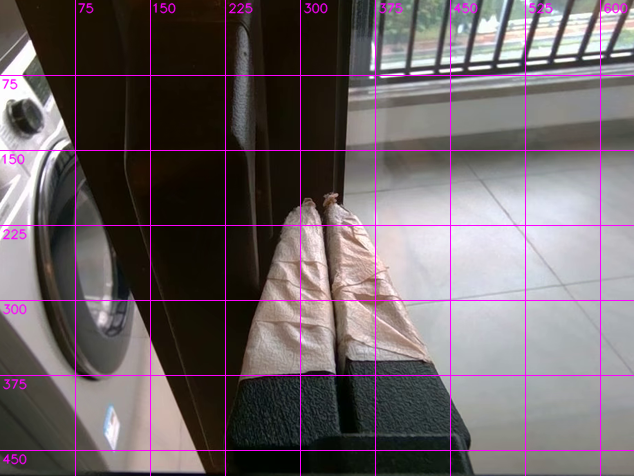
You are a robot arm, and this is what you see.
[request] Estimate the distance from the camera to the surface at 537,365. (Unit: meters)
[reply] 1.2 m
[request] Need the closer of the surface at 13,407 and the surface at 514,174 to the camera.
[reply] the surface at 13,407
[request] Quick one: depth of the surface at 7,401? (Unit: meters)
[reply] 0.6 m
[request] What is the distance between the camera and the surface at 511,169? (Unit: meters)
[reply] 1.8 m
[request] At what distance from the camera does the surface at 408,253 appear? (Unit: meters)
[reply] 1.5 m
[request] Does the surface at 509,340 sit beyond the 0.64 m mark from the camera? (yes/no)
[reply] yes
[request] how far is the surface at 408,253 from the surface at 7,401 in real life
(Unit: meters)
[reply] 1.2 m
